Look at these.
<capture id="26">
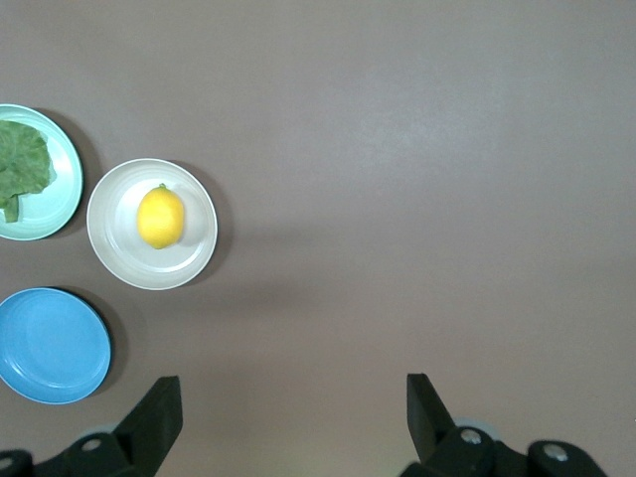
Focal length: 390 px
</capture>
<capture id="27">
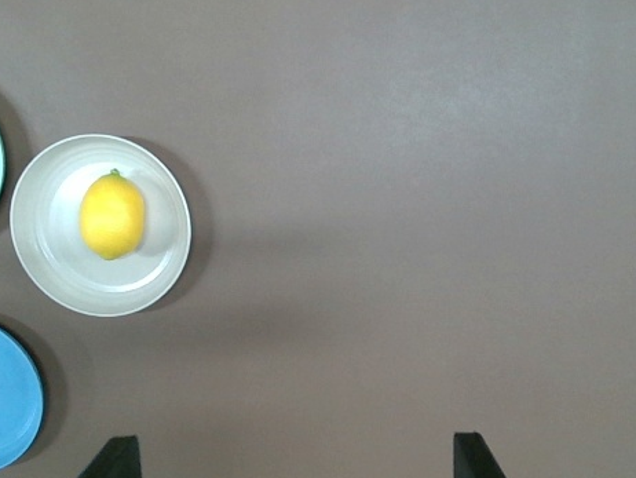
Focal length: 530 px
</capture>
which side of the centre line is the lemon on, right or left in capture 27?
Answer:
Left.
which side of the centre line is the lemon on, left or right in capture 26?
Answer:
Left.
